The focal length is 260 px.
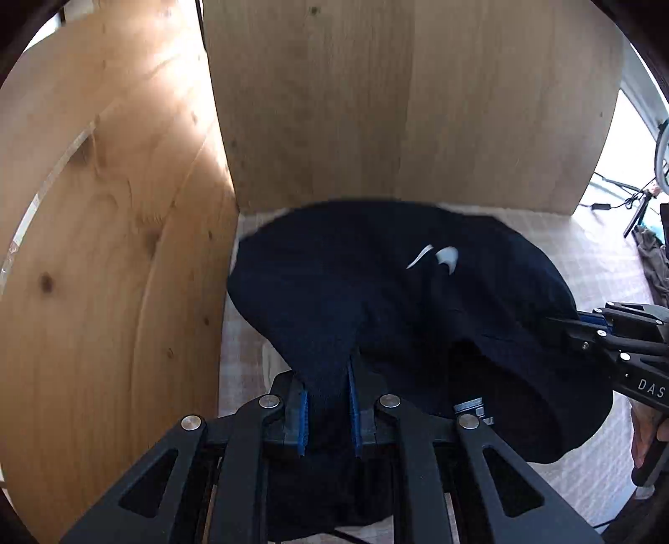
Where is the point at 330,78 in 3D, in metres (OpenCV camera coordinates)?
(-0.001, -0.131, 0.126)

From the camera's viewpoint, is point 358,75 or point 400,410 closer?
point 400,410

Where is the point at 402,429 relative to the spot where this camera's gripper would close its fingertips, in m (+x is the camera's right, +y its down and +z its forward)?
(0.019, 0.005, -0.070)

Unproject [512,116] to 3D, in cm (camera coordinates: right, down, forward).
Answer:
(16.6, -15.3, 15.3)

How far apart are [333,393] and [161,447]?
0.063 meters

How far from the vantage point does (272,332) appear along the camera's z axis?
0.327ft

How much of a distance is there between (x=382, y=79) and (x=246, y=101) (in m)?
0.091

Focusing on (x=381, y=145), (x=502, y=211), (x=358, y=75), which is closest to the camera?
(x=358, y=75)

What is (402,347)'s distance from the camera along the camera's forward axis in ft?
0.420

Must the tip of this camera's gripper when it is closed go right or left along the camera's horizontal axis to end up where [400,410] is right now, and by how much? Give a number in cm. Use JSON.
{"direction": "right", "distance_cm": 2.1}

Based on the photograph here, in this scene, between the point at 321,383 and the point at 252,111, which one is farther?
the point at 252,111

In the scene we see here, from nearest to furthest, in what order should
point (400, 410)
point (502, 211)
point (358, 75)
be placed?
1. point (400, 410)
2. point (358, 75)
3. point (502, 211)

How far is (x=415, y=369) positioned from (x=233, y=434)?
9.9cm

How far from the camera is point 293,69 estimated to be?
0.117m

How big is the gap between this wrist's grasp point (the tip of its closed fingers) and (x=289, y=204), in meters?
0.128

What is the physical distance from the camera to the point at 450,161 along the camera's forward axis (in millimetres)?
193

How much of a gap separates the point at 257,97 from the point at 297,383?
16.3 centimetres

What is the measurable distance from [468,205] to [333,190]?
149 millimetres

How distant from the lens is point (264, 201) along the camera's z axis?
7.70 inches

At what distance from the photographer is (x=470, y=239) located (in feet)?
0.522

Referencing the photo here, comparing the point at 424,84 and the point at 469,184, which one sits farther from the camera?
the point at 469,184

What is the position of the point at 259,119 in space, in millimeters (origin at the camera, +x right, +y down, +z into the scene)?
(-48, -108, 140)

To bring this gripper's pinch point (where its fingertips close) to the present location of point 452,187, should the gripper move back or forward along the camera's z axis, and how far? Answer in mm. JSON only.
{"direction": "forward", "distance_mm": 87}

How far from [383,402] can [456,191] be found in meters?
0.224

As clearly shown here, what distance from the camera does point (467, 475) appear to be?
0.142 ft

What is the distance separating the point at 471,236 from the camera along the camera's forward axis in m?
0.161

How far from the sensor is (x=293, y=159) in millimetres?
170
